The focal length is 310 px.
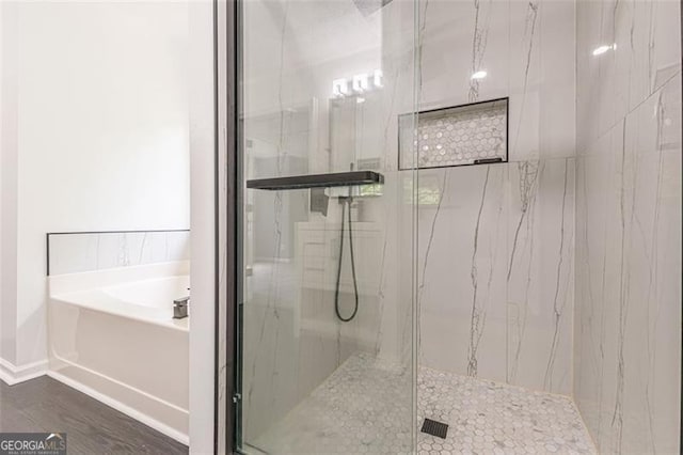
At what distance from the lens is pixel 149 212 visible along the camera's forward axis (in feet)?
10.3

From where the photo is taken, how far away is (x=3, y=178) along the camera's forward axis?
90.8 inches

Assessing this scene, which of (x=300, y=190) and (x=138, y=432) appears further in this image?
(x=138, y=432)

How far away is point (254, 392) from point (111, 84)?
294cm

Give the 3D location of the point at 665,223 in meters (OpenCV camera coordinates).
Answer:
(0.83, -0.01, 0.80)

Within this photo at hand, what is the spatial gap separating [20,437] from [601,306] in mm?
2827

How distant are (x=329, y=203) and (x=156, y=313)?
1275 millimetres

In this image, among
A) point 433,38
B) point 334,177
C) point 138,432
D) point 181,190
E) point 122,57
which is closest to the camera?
point 334,177

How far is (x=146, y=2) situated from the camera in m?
2.72

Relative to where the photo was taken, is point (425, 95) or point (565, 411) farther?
point (425, 95)

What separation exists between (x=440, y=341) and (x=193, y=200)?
5.83ft

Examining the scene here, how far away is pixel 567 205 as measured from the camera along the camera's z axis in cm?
179

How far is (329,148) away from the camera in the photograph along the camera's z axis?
1326 mm

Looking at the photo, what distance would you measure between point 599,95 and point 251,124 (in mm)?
1502

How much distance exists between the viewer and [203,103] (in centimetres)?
127

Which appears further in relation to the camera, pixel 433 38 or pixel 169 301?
pixel 169 301

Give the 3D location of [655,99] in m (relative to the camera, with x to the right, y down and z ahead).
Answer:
(0.85, -0.35, 0.84)

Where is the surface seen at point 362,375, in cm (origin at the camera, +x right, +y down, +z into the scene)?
(9, 64, 134)

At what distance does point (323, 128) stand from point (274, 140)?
0.73 ft

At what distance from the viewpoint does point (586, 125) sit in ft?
5.06

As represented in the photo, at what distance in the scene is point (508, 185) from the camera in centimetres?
193

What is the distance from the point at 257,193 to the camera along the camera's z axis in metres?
1.35

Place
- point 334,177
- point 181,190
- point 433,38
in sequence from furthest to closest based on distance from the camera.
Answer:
point 181,190 → point 433,38 → point 334,177
